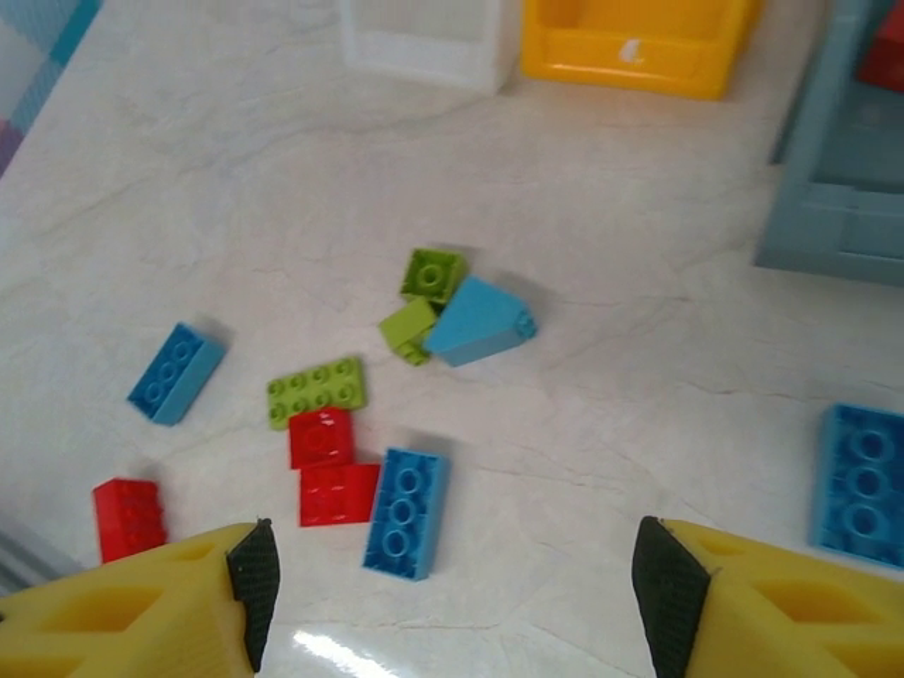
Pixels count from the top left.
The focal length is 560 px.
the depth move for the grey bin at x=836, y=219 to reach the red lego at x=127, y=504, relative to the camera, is farther
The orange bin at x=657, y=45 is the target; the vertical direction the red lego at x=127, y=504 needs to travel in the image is up.
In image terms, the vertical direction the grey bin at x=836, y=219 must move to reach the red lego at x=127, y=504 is down.
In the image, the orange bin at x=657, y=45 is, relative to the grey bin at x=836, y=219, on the left.
